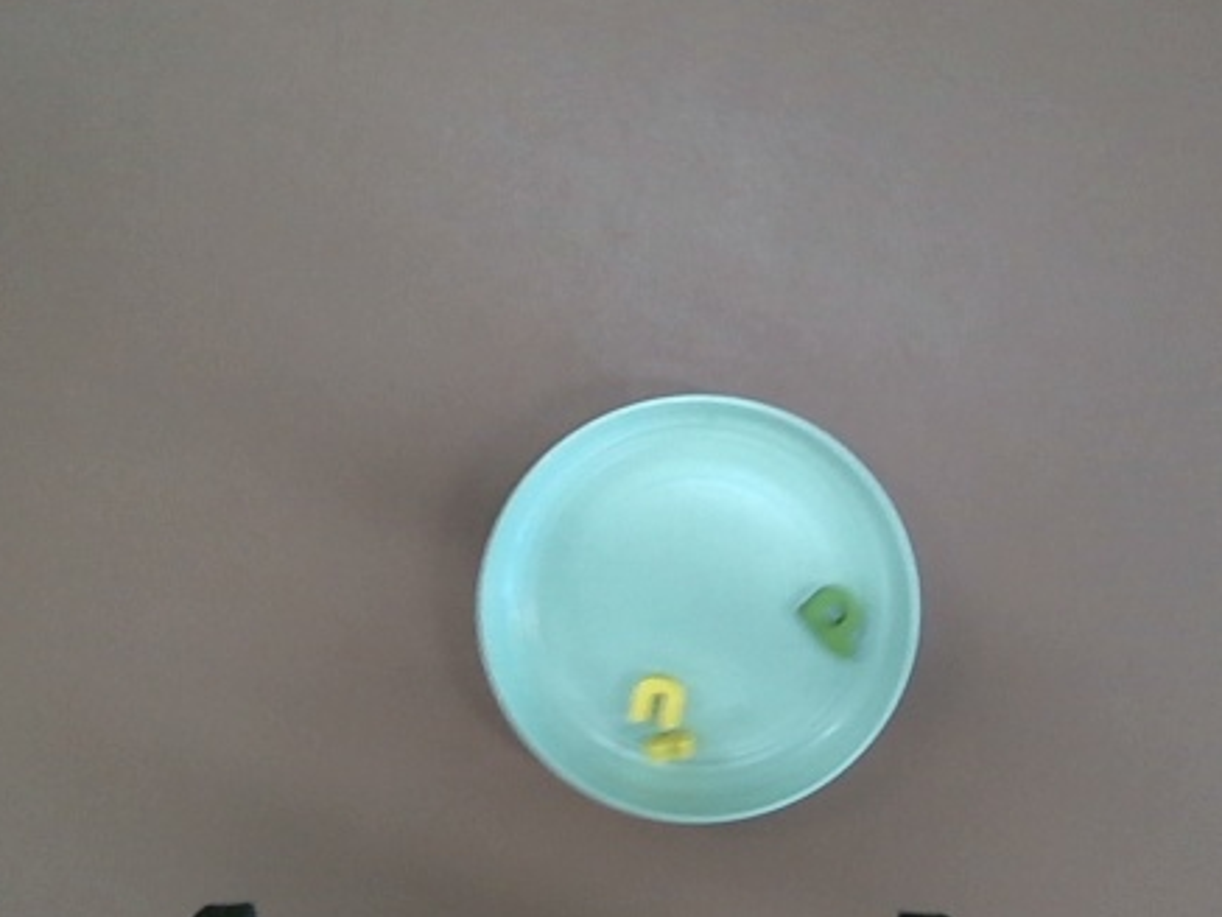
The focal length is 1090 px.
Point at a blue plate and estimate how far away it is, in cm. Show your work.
Position in the image: (666, 543)
Endpoints: (479, 609), (918, 609)
Size in pixels = 918 - 479 = 439 px
True size ≈ 19.8 cm
Distance from the camera = focal length · true size / size in pixels = 1090 · 19.8 / 439 = 49.2 cm
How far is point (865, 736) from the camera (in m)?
0.493
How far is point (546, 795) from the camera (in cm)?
53.0
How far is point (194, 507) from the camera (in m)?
0.510
